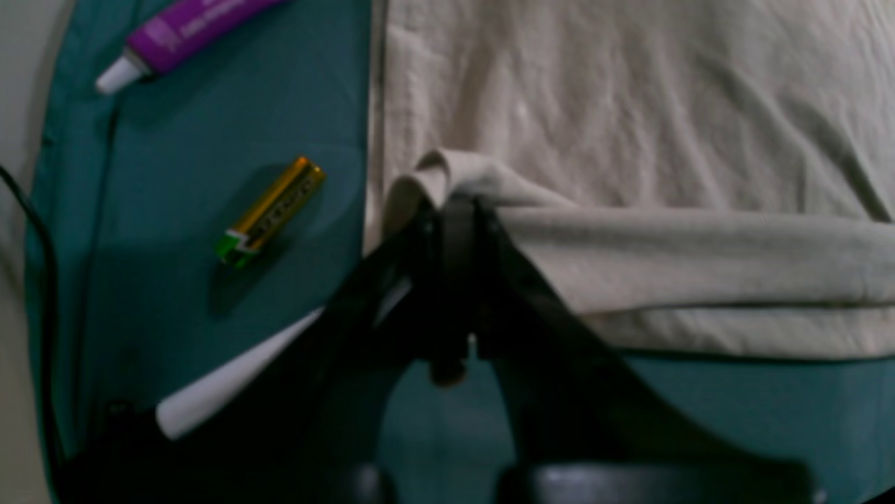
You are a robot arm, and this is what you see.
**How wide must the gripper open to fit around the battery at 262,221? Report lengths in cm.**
Close to 1.3 cm.

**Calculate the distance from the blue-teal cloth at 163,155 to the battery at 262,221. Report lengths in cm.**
approx 5.0 cm

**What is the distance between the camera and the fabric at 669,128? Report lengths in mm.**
188 mm.

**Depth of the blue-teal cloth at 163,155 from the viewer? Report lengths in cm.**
I'd say 14.9 cm.

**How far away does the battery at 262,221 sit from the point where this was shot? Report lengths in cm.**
It's about 14.4 cm away.

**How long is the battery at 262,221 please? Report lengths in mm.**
Looks like 50 mm.

